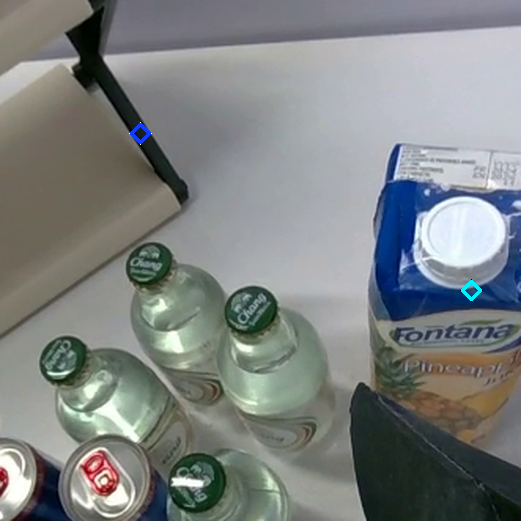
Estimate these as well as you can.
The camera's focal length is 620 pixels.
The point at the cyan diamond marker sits five inches from the gripper's fingertips.
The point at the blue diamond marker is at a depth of twenty-one inches.
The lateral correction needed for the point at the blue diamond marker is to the left.
